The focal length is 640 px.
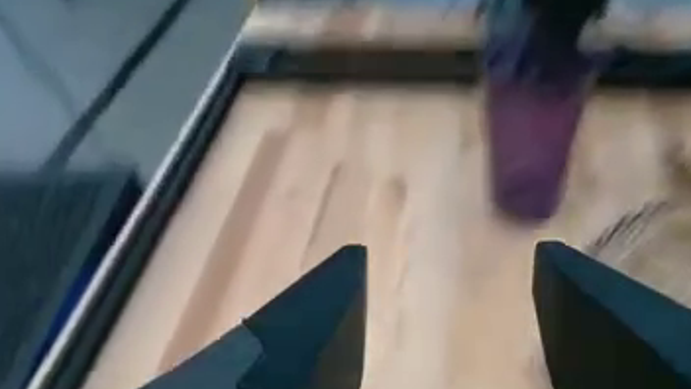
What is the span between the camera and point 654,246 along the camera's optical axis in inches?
20.24

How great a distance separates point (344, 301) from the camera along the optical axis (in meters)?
0.08

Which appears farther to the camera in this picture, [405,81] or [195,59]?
[195,59]

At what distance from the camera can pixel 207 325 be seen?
529 mm

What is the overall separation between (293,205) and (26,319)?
36.5 centimetres

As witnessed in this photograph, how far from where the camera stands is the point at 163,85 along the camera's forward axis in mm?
2223

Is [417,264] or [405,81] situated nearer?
[417,264]

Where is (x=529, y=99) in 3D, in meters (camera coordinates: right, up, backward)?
(0.139, 0.072, -0.468)

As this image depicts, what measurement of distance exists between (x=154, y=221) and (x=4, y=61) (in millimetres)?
2189

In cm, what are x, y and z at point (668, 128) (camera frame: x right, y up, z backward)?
(32.8, 6.6, -61.6)

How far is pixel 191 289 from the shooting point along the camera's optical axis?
55.8 cm

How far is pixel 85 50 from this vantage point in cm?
243.6

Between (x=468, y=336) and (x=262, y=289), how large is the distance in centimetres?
17.7

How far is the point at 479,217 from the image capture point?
22.42 inches

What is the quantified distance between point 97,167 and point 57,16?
6.689ft

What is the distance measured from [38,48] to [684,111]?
8.018 ft

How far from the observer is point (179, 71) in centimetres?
227.3

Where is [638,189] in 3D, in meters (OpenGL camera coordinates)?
(0.270, 0.004, -0.564)

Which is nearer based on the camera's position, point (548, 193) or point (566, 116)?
point (566, 116)

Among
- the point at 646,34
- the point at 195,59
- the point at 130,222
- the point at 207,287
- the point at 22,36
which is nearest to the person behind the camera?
the point at 207,287

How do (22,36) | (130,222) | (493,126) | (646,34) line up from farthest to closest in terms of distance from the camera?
(22,36), (646,34), (130,222), (493,126)

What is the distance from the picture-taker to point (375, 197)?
1.991 ft

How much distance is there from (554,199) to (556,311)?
47.6cm
